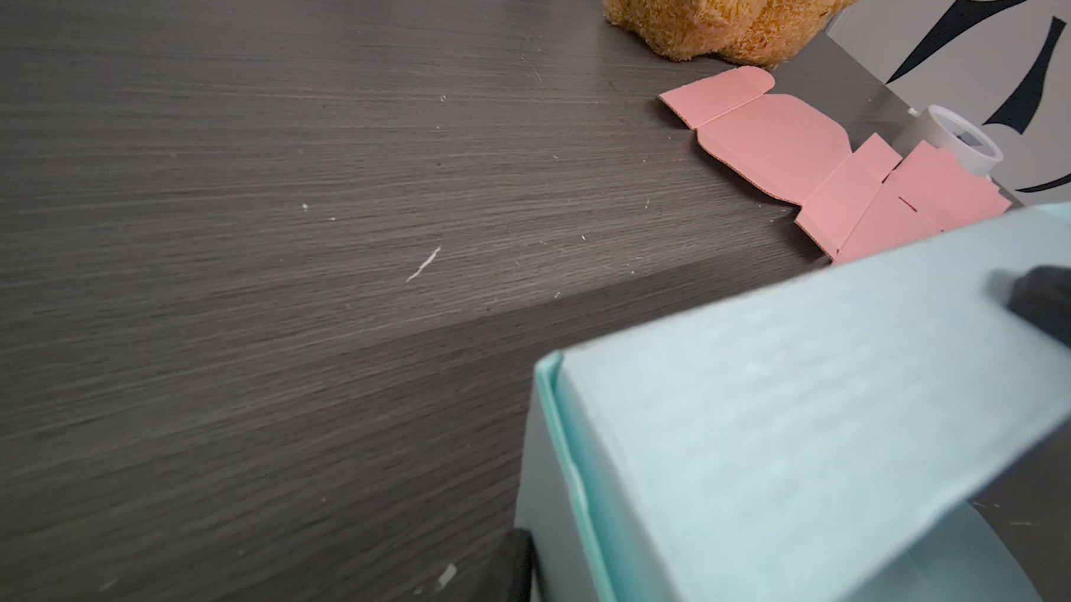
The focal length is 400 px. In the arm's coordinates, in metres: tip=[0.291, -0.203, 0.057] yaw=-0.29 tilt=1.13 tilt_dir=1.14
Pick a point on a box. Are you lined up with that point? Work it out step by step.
Box: at (798, 417)
Going straight down, the gripper lands at: (578, 555)
Offset right in the picture ≈ 0.022 m
Offset up in the picture ≈ 0.012 m
Picture right, in the arm's axes = (cos(yaw), sin(yaw)) = (cos(-0.29), sin(-0.29)) = (0.958, -0.286)
Picture up, in the arm's axes = (-sin(yaw), cos(yaw)) = (0.286, 0.958)
Move = offset right × picture right + offset up × picture up = 0.022 × (0.958, -0.286) + 0.012 × (0.286, 0.958) = (0.025, 0.005) m
Goal = tip + move = (0.291, -0.203) + (0.025, 0.005) = (0.316, -0.198) m
Length of the move = √(0.025² + 0.005²) = 0.025 m
Lined up (within 0.02 m)? 0.025 ≥ 0.02, so no
